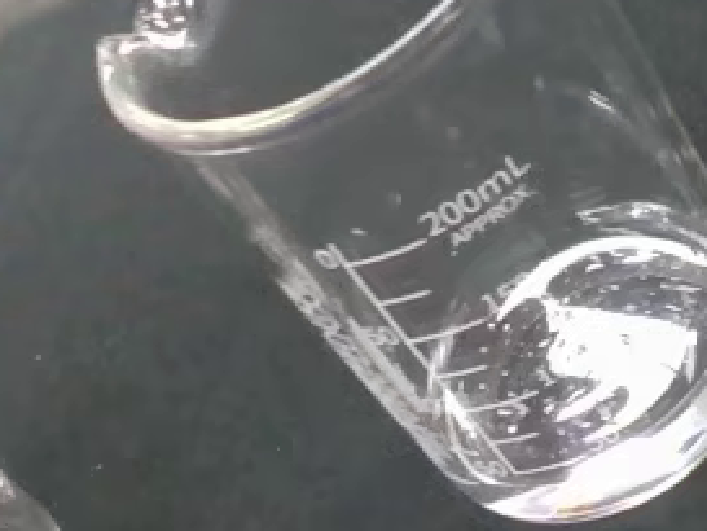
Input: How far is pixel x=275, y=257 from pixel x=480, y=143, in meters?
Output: 0.037 m
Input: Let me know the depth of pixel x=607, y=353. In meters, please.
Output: 0.234 m
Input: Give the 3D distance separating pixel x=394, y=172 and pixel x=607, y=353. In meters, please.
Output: 0.051 m
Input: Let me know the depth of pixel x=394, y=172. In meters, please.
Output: 0.204 m
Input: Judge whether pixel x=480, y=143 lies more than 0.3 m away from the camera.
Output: nope
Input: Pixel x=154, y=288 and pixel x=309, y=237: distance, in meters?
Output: 0.156 m
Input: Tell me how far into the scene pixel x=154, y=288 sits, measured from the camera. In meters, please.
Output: 0.365 m
